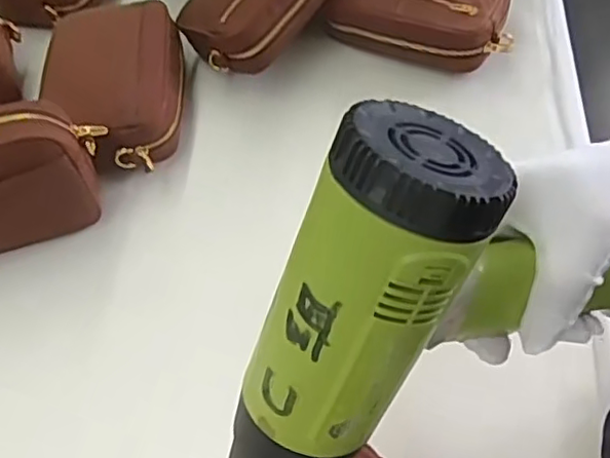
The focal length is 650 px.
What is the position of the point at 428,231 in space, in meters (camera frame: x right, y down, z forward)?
(0.043, 0.001, 0.222)

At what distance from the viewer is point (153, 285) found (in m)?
0.595

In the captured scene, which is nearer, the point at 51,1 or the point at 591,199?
the point at 591,199

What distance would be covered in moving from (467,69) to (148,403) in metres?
0.465

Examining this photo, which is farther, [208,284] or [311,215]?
[208,284]

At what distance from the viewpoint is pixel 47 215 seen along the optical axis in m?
0.587

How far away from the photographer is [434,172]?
0.227m

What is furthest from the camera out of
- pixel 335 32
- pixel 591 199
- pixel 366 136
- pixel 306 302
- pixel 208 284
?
pixel 335 32

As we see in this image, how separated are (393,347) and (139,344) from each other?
38.0cm

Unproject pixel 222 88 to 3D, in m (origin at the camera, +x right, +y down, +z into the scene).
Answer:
(-0.083, -0.141, 0.683)

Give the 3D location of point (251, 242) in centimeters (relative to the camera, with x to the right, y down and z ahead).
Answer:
(-5.0, 1.4, 61.6)

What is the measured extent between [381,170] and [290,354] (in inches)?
3.71

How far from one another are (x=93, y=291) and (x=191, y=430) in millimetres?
153

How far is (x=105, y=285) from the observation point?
1.933 ft

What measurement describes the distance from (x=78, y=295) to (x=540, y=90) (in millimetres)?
493

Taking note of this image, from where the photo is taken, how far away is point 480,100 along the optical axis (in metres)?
0.682

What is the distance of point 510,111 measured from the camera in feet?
2.197

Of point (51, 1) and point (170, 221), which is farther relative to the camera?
point (51, 1)

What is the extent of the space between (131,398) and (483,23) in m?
0.495

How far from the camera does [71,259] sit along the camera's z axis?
1.947ft

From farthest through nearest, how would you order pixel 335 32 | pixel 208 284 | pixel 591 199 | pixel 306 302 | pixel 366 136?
1. pixel 335 32
2. pixel 208 284
3. pixel 591 199
4. pixel 306 302
5. pixel 366 136

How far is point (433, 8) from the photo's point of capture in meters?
0.663

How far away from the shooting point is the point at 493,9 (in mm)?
674
